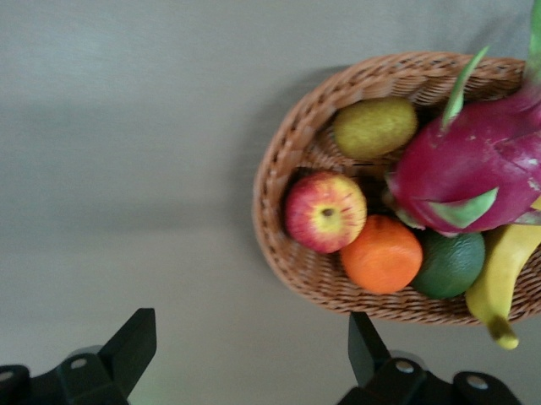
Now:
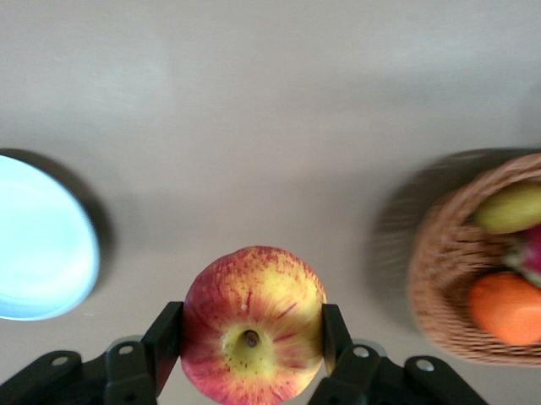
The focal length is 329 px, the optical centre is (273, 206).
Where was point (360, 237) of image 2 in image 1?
[223, 165]
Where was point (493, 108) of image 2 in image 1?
[369, 14]
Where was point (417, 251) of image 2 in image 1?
[260, 172]
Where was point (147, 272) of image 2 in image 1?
out of view
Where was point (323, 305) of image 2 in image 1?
on the gripper
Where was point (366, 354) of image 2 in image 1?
on the gripper
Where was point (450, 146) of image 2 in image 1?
[320, 58]
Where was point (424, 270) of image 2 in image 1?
[267, 194]
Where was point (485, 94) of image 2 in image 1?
out of view
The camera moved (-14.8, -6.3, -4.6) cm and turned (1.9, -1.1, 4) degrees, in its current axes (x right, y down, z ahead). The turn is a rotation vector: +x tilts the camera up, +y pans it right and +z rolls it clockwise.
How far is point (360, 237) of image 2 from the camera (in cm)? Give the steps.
Same point in image 1: (223, 165)
Lens distortion: small
Corrected for the turn = (223, 165) rotated by (-1.9, 1.1, -4) degrees = (227, 179)
Parallax in x = 227 - 360 = -133 px
Pixels from centre = 227 - 273 = -46 px
Depth = (focal length * move right - pixels from centre * move ahead) / parallax = (329 * (-14.8) - (-46) * (-4.6)) / (-133) = (-4869.2 - 211.6) / (-133) = -5080.8 / (-133) = 38.2 cm
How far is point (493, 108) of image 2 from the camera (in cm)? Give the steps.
Same point in image 1: (369, 14)
Lens distortion: small
Corrected for the turn = (369, 14) rotated by (-1.9, 1.1, -4) degrees = (361, 21)
Parallax in x = 361 - 493 = -132 px
Pixels from centre = 361 - 273 = 88 px
Depth = (focal length * move right - pixels from centre * move ahead) / parallax = (329 * (-14.8) - 88 * (-4.6)) / (-132) = (-4869.2 - (-404.8)) / (-132) = -4464.4 / (-132) = 33.8 cm
